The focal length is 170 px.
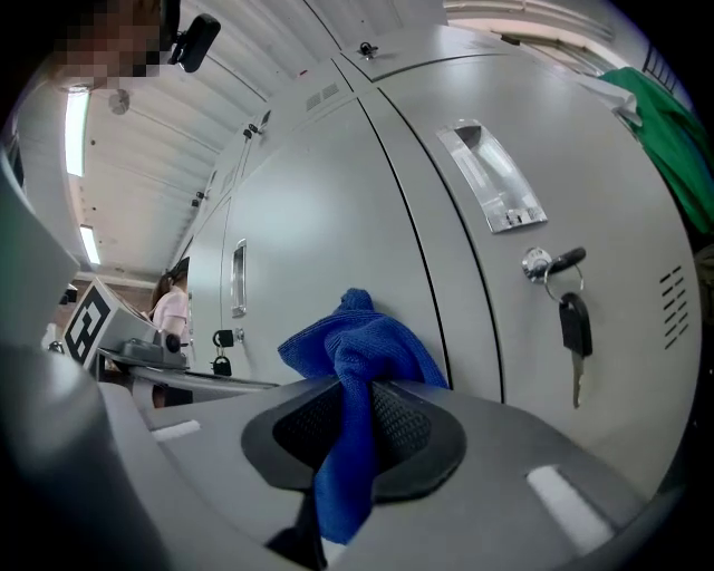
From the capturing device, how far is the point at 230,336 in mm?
173

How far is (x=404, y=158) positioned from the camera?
0.12 m

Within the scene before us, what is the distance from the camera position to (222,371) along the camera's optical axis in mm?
149

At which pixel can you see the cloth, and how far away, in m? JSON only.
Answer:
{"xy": [358, 345], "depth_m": 0.100}

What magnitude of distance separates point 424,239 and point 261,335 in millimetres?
181

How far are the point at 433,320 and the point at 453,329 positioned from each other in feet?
0.04

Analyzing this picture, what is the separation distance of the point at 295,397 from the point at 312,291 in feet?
0.29

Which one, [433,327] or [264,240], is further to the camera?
[264,240]

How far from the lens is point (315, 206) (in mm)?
153

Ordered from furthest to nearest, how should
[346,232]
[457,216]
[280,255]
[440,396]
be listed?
1. [280,255]
2. [346,232]
3. [457,216]
4. [440,396]

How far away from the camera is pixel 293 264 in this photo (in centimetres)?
15.4

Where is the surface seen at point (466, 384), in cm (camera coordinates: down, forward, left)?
(5.7, 8.1, -6.4)

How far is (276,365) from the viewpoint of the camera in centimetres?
15.1

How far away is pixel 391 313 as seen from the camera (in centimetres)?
10.8

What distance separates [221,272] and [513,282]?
355 millimetres

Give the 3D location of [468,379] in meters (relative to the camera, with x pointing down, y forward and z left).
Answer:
(0.054, 0.081, -0.064)

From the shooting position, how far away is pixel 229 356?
19.9 cm

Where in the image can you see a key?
(575, 325)

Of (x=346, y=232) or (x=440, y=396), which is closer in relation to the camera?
(x=440, y=396)
